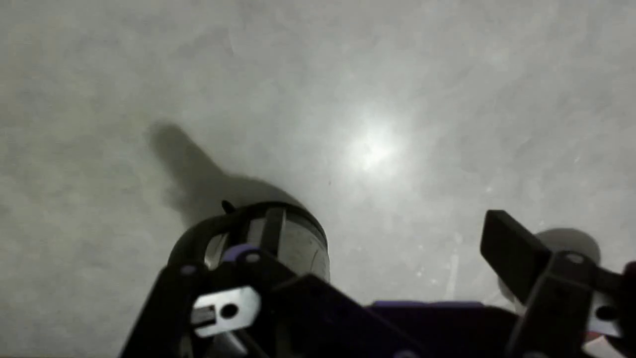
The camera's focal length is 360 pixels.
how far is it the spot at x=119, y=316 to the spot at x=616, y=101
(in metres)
Around 0.798 metres
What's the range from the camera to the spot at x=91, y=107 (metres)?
Around 0.455 metres
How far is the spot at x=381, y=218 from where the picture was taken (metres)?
Around 0.536 metres
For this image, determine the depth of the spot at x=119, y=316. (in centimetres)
Around 60.9 centimetres
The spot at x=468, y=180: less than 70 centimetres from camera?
Yes
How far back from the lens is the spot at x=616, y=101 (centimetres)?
Around 46.6 centimetres
